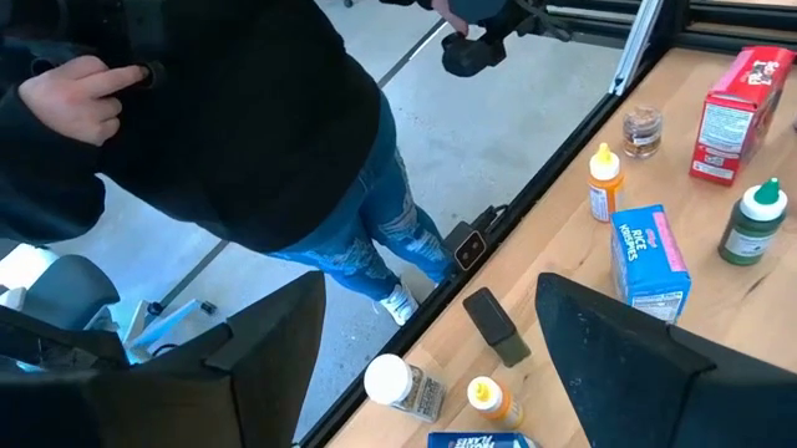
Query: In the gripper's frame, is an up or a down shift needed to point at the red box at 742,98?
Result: up
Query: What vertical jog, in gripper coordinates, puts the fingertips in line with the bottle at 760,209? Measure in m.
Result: 0.052 m down
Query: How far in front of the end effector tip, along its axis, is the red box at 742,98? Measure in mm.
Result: 280 mm
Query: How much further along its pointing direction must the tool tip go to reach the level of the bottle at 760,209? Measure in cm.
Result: 22.1 cm
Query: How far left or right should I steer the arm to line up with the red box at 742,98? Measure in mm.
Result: 299 mm right
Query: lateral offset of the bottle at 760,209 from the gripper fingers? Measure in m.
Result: 0.291 m right
